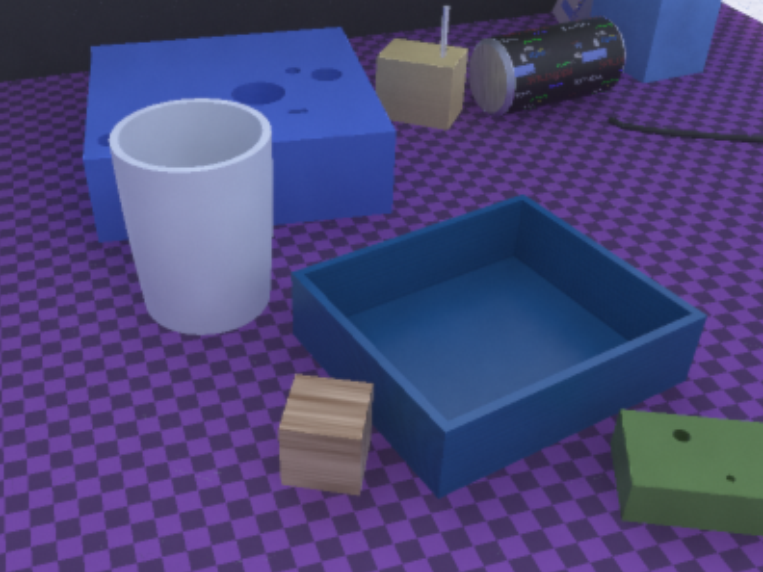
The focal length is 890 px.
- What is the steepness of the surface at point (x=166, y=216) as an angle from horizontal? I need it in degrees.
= 88
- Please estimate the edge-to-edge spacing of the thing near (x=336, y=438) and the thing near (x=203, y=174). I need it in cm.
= 9.3
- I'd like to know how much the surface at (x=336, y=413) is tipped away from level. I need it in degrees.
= 0
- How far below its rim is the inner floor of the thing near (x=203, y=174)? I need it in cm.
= 11.2
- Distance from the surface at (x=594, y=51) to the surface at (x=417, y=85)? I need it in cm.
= 15.5
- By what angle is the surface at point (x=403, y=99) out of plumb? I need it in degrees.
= 0
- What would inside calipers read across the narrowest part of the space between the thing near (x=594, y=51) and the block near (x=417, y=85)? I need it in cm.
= 1.0
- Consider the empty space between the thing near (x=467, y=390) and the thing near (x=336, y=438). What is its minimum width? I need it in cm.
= 0.7
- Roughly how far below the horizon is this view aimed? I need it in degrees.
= 36
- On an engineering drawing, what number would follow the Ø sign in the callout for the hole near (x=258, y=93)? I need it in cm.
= 4.1
